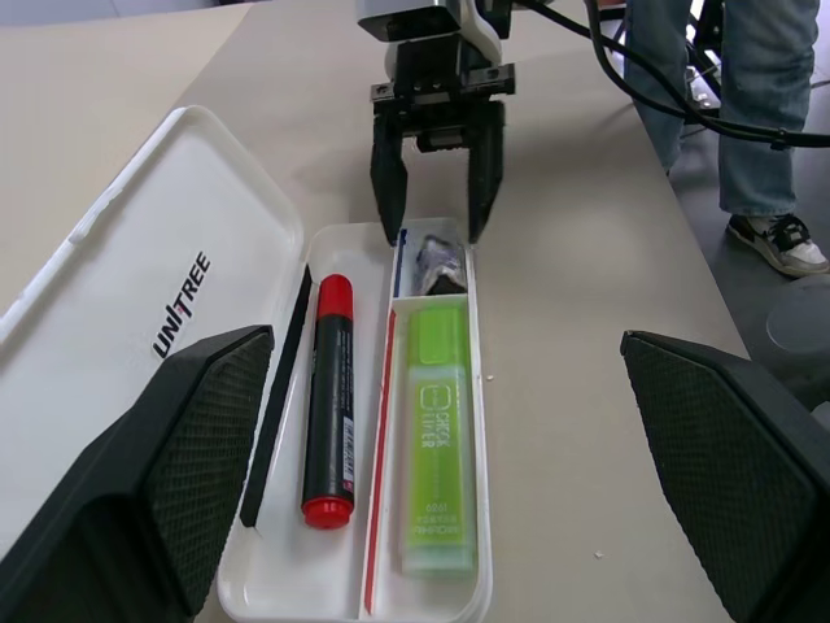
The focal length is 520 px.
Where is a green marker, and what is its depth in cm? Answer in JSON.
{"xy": [438, 519], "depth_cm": 18.9}
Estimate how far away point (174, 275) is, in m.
0.212
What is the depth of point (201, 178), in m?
0.243
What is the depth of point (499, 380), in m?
0.241
